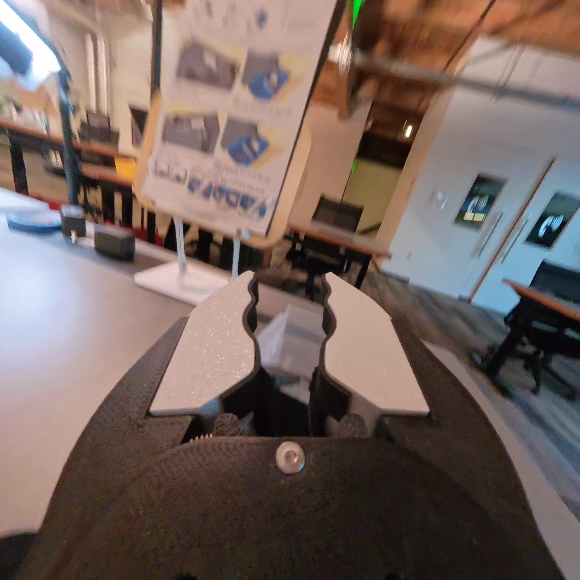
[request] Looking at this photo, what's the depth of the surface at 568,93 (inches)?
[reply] 128.0 in
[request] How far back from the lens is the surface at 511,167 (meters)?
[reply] 3.697 m
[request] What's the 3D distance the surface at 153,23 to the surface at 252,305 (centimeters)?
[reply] 187.7 cm
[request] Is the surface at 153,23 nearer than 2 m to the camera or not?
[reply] yes
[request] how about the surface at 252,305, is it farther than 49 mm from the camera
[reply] yes
